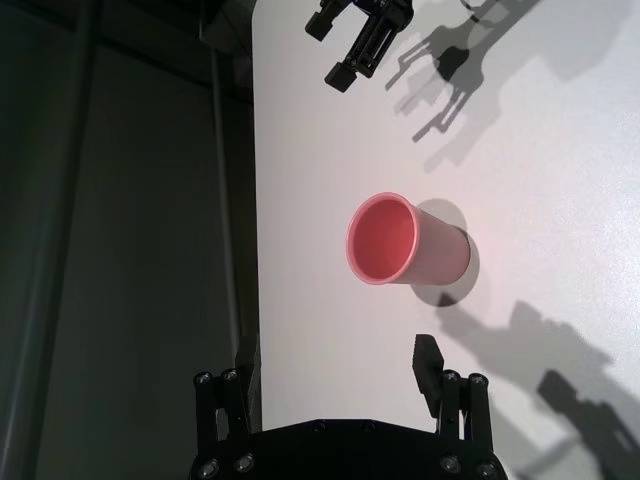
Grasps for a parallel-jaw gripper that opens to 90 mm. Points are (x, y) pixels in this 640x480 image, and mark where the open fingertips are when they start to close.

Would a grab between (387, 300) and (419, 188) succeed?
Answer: Yes

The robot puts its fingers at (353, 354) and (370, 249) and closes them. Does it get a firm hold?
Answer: No

